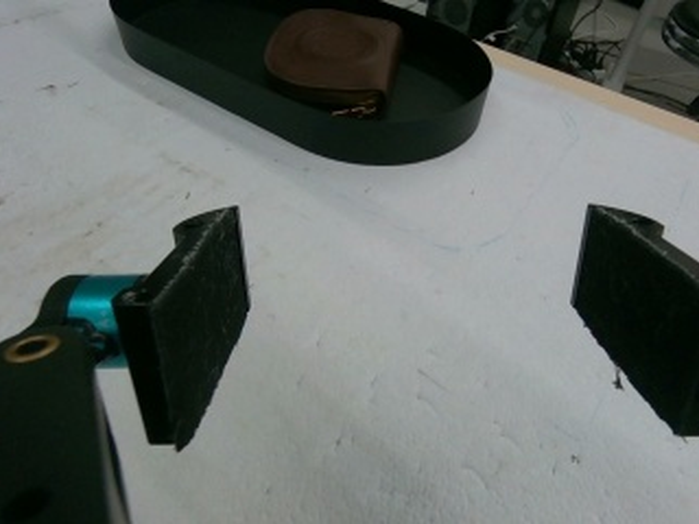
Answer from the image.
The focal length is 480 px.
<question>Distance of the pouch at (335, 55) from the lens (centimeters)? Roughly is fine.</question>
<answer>~30 cm</answer>
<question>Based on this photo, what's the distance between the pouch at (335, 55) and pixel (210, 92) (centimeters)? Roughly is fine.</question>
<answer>~8 cm</answer>
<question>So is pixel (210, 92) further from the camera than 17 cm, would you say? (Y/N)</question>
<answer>Y</answer>
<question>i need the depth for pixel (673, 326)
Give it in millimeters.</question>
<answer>~79 mm</answer>
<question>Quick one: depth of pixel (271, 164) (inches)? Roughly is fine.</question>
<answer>~11 in</answer>
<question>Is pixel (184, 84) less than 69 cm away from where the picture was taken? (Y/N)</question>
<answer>Y</answer>
